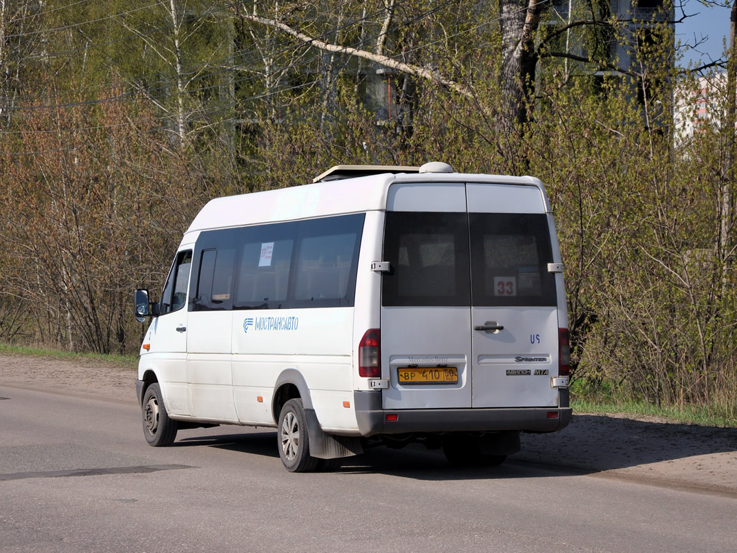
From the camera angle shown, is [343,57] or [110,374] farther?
[343,57]

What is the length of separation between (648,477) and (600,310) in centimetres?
1358

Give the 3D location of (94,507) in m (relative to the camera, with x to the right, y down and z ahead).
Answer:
(-2.01, 1.69, 16.71)

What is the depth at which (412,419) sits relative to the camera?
19.5 metres

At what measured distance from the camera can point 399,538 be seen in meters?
14.6

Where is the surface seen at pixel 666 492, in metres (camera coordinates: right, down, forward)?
(2.47, 1.79, 18.96)

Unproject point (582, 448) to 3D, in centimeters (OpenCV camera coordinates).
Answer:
(224, 180, 2390)

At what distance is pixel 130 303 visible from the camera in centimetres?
6070

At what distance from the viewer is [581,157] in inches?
1346

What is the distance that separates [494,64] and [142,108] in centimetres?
2226

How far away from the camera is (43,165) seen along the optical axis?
192ft

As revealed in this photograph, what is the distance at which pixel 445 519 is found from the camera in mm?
15979

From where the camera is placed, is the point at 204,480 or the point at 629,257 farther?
the point at 629,257

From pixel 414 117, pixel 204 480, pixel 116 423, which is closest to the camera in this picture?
pixel 204 480

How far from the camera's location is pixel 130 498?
17.6 meters

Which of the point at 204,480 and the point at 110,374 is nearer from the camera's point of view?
the point at 204,480

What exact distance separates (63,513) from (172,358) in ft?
30.8

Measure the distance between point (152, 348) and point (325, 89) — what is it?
118 feet

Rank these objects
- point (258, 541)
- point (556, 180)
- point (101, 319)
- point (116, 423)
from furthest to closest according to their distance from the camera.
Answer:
point (101, 319) → point (556, 180) → point (116, 423) → point (258, 541)

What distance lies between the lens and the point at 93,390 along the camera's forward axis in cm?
4058

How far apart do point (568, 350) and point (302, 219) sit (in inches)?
119

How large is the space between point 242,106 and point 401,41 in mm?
33697

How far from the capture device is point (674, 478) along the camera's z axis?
2053cm
